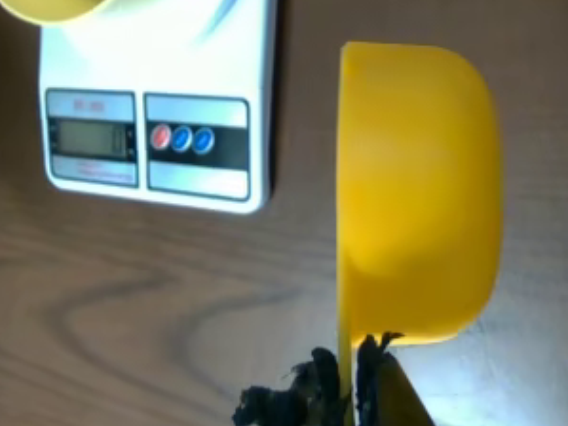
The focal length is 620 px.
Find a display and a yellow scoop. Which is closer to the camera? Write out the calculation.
Display: at (94, 139), depth ≈ 36.2 cm
Yellow scoop: at (418, 141), depth ≈ 10.0 cm
Depths: 10.0 < 36.2
Closer to the camera: yellow scoop
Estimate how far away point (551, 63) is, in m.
0.284
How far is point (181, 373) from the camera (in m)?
0.373
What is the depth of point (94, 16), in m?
0.278
